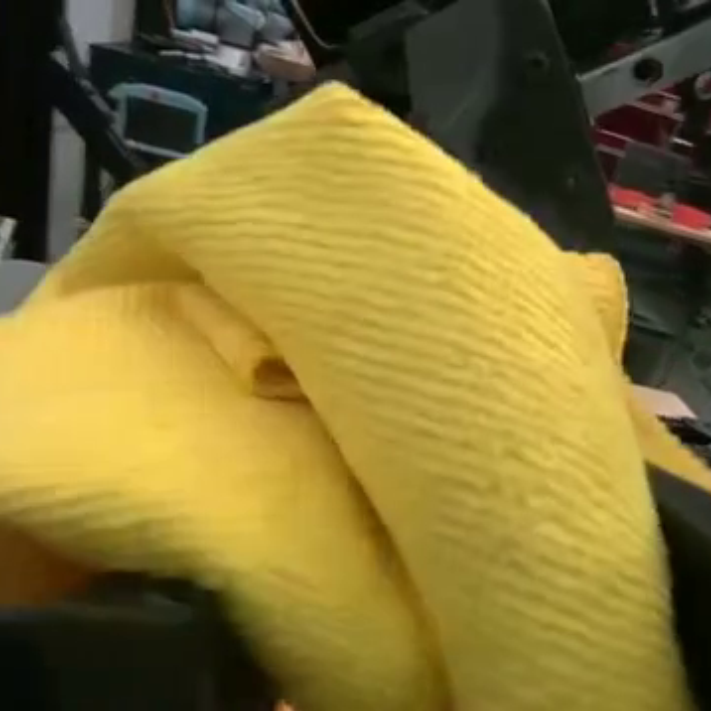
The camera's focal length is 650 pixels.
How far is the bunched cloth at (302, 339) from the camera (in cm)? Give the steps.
Actual span ≈ 5.8 cm
Endpoints: (238, 627), (358, 96)
Span in the image = √((358 - 238)² + (627 - 96)²) = 544 px
Distance from the camera = focal length × actual span / span in the image = 650 × 5.8 / 544 = 6.9 cm
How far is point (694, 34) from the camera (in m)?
0.135
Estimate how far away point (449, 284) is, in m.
0.068
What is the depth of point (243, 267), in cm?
7.4
